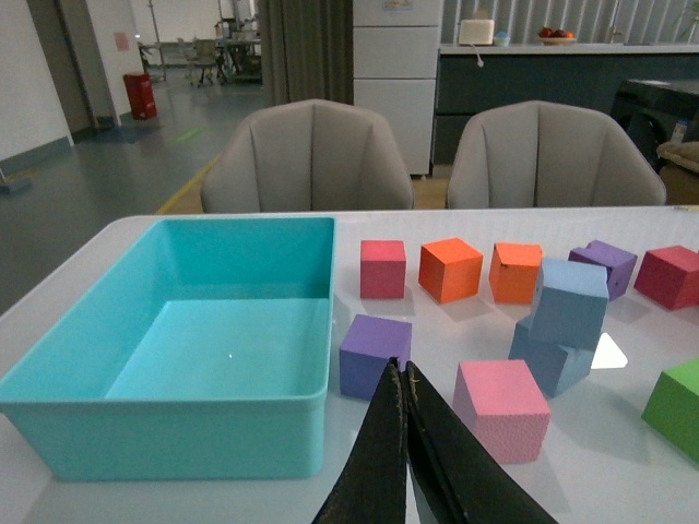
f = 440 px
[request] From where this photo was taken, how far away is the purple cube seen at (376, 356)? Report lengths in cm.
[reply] Seen from the camera, the purple cube seen at (376, 356) lies at a depth of 39.4 cm.
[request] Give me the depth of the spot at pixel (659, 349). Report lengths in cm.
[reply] Measured from the camera, the spot at pixel (659, 349) is 49.3 cm away.
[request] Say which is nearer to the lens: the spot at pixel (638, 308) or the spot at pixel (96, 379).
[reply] When the spot at pixel (638, 308) and the spot at pixel (96, 379) are compared by distance to the camera, the closer is the spot at pixel (96, 379).
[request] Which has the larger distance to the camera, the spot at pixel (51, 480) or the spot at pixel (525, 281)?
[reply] In terms of distance to the camera, between the spot at pixel (51, 480) and the spot at pixel (525, 281) the larger belongs to the spot at pixel (525, 281).
